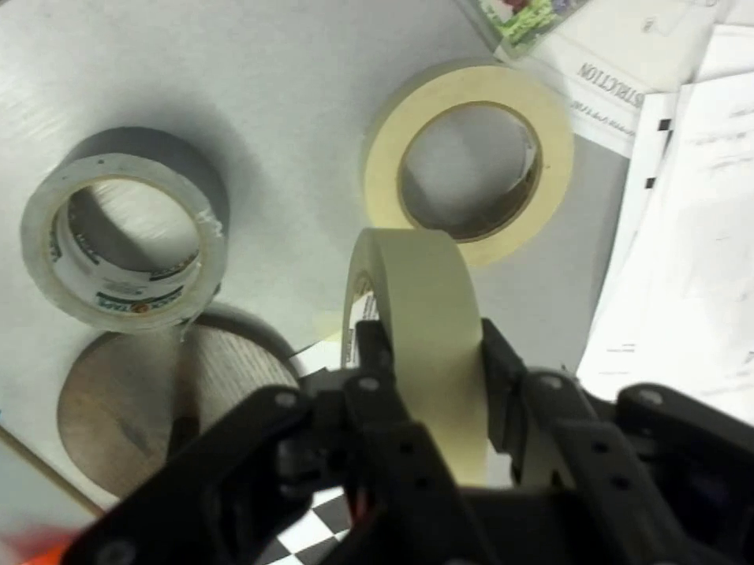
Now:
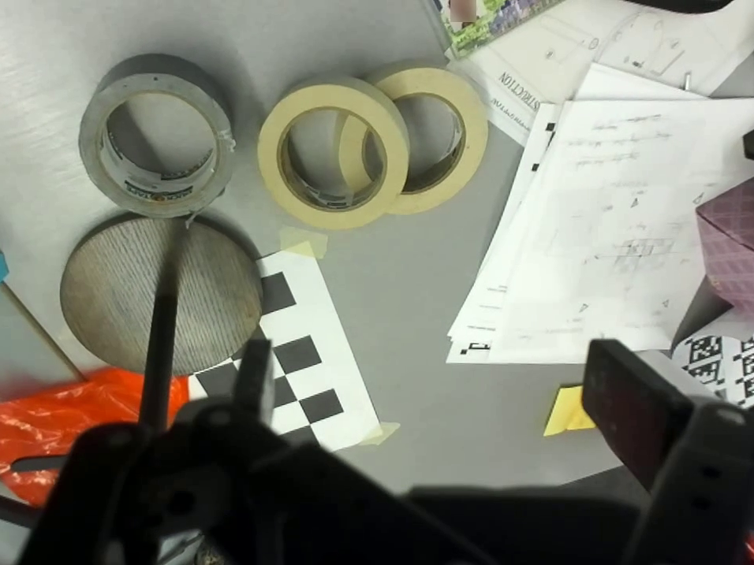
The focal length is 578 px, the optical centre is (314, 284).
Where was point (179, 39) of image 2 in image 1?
[139, 104]
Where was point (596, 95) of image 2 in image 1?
[729, 69]
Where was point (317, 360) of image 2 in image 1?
hidden
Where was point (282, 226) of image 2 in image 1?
[316, 311]
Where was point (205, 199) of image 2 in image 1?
[199, 301]
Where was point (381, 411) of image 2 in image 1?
hidden
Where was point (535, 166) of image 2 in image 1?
[650, 182]
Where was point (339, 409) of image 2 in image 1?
hidden
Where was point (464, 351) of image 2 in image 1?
hidden
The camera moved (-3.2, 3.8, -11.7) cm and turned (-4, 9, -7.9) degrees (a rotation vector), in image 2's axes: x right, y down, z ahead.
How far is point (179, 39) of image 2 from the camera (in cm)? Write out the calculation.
In image 1: (139, 104)
Lens distortion: small
With the camera's turn undone = (139, 104) rotated by (4, -9, 7.9) degrees = (60, 15)
Shift in x = 60 - 179 = -119 px
Pixels from centre = 60 - 314 = -254 px
Depth = (focal length × move right - pixels from centre × move ahead) / shift = (578 × (-3.2) - (-254) × (-11.7)) / (-119) = (-1849.6 - 2971.8) / (-119) = -4821.4 / (-119) = 40.5 cm
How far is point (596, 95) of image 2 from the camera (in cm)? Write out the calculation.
In image 1: (729, 69)
Lens distortion: small
With the camera's turn undone = (729, 69) rotated by (4, -9, 7.9) degrees = (638, 95)
Shift in x = 638 - 596 = 42 px
Pixels from centre = 638 - 314 = 324 px
Depth = (focal length × move right - pixels from centre × move ahead) / shift = (578 × (-3.2) - 324 × (-11.7)) / 42 = (-1849.6 - (-3790.8)) / 42 = 1941.2 / 42 = 46.2 cm
